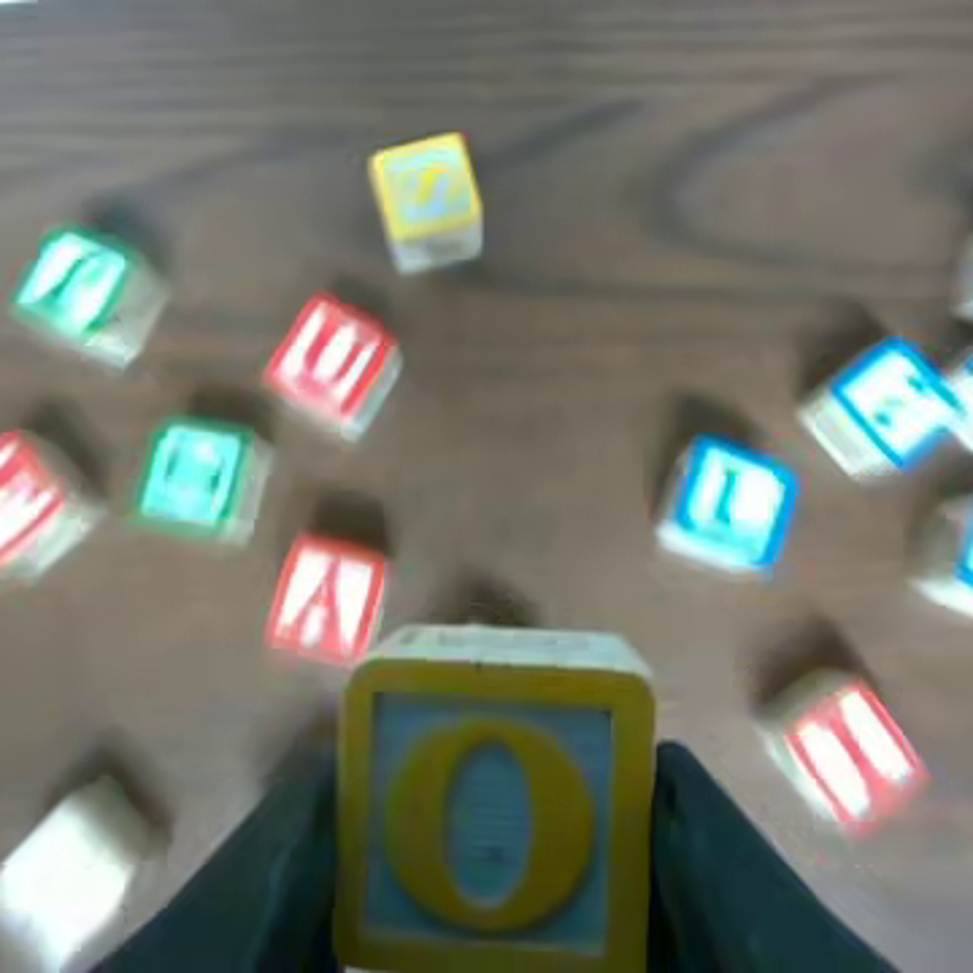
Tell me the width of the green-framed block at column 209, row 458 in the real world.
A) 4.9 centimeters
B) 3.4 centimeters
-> B) 3.4 centimeters
